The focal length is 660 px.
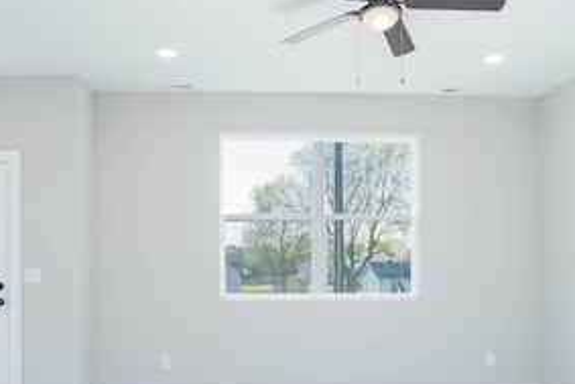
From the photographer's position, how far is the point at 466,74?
538 centimetres

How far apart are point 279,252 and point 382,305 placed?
1.02 metres

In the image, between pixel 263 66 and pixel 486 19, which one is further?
pixel 263 66

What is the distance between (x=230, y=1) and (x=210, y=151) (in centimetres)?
205

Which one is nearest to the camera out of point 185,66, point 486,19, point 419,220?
point 486,19

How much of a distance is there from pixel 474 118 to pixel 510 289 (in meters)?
1.55

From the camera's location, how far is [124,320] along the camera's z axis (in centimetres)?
549

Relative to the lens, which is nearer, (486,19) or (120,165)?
(486,19)

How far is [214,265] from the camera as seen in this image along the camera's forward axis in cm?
562

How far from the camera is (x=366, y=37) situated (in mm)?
4496

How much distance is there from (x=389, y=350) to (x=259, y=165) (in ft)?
6.59

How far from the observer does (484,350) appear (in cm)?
579

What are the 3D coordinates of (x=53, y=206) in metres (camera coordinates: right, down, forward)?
(-1.86, 0.12, 5.17)

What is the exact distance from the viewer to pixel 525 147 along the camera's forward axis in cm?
609

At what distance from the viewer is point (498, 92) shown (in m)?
5.94

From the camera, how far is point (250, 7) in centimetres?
395

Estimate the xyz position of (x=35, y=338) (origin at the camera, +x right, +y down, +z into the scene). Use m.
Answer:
(-1.98, 1.15, 4.99)

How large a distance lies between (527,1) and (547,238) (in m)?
2.56

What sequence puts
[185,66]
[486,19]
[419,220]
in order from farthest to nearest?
1. [419,220]
2. [185,66]
3. [486,19]

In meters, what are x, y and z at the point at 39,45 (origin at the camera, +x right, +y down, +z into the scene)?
(-1.70, -0.99, 4.56)

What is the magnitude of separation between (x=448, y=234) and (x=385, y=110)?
1.23 metres

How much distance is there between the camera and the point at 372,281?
6.01 meters

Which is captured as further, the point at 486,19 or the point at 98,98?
the point at 98,98
